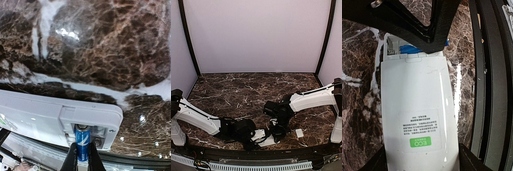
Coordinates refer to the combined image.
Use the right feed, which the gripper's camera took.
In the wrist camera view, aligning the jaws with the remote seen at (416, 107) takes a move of 0.01 m to the left and 0.04 m up.
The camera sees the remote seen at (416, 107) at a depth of 0.09 m.
